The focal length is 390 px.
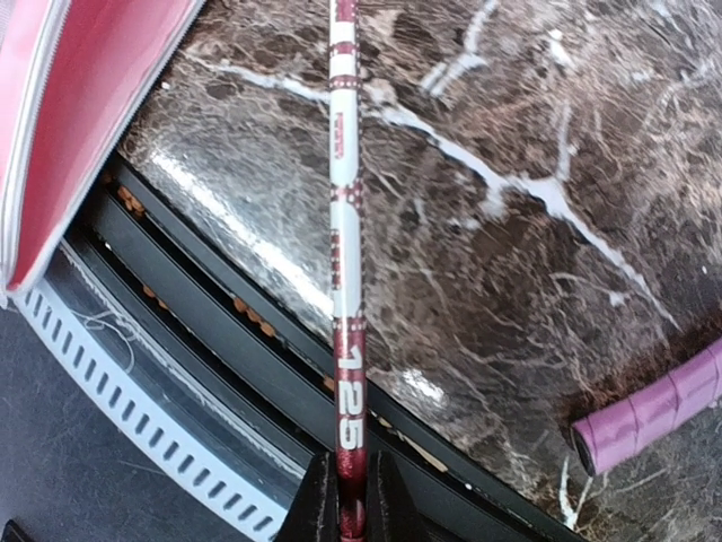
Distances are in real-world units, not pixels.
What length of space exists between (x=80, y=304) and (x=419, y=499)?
20.7cm

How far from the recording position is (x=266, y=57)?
152 millimetres

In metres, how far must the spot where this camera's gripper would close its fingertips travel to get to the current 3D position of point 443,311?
0.083

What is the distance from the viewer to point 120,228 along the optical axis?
171 millimetres

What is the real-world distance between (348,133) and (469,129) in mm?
95

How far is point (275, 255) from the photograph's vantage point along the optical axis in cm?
16.3

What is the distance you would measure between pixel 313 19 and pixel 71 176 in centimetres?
13.6

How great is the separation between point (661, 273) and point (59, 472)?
0.390 meters

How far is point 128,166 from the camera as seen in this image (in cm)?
16.7

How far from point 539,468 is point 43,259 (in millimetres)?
267

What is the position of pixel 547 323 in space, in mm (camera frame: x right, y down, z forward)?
(86, 23, 153)

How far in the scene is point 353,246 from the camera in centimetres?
7.3

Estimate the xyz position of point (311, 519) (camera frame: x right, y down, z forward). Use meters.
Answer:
(-0.007, 0.047, 0.063)

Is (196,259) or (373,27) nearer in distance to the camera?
(373,27)

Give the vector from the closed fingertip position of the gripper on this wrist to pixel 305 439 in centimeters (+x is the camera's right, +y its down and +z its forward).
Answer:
(-2.2, 2.9, 8.0)

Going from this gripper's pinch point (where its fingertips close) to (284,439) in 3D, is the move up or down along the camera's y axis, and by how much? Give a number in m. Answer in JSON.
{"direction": "down", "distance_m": 0.029}

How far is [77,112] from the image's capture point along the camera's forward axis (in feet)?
0.492

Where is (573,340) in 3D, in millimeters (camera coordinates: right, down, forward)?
(100, 31, 153)

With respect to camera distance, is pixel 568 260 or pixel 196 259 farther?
pixel 196 259

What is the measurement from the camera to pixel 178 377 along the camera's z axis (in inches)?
6.85

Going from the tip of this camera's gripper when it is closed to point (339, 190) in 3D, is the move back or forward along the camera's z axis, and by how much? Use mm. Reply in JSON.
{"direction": "back", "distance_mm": 21}

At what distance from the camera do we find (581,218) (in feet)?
0.478

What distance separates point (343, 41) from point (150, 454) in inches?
8.65

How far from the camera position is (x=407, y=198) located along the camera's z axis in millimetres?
154
